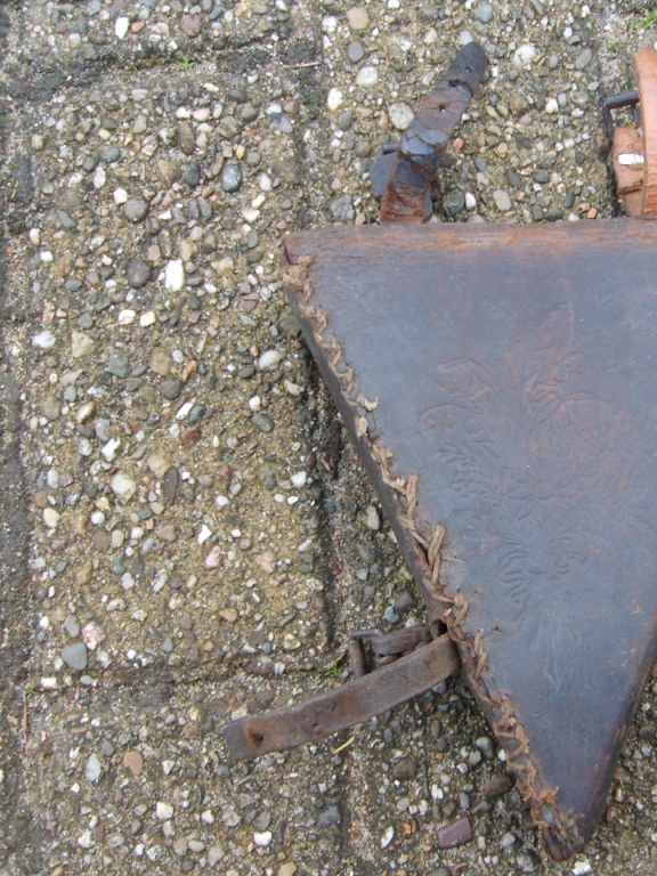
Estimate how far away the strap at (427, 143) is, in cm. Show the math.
Edges: (469, 42), (397, 222)
Physical span: about 6.9 cm
Span in the image = sqrt((469 - 397)^2 + (222 - 42)^2) = 194 px
Focal length: about 1180 px
Distance = focal length * physical span / span in the image = 1180 * 6.9 / 194 = 42.0 cm
